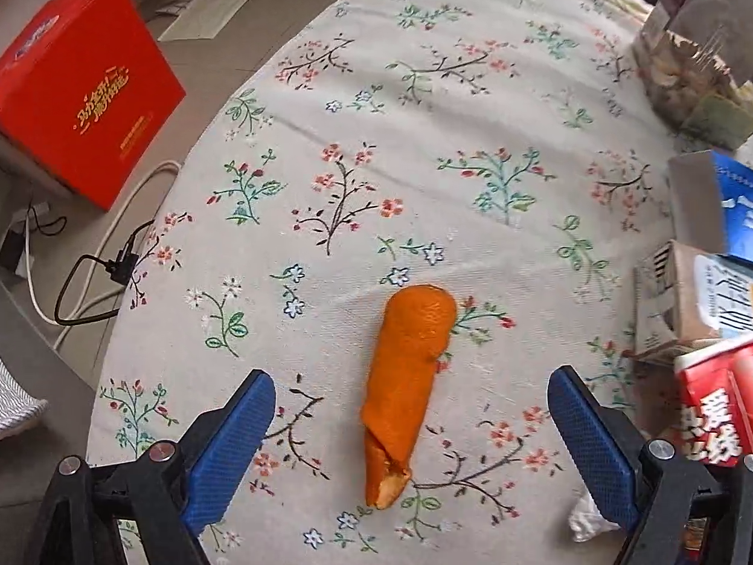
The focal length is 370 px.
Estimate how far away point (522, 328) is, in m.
0.156
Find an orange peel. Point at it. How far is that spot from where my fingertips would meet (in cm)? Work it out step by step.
Where the fingertips would meet: at (410, 371), depth: about 13.1 cm
Orange peel: at (407, 388), depth: about 13.0 cm
Forward = object depth - fingertip depth = 13.0 - 13.1 = -0.1 cm
Right of the fingertips: about -0.1 cm
Down from the fingertips: about 0.6 cm
Total distance = sqrt(forward^2 + right^2 + down^2) = sqrt((-0.1)^2 + (-0.1)^2 + 0.6^2) = 0.6 cm
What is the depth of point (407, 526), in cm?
13.0
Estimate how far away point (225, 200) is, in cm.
17.0
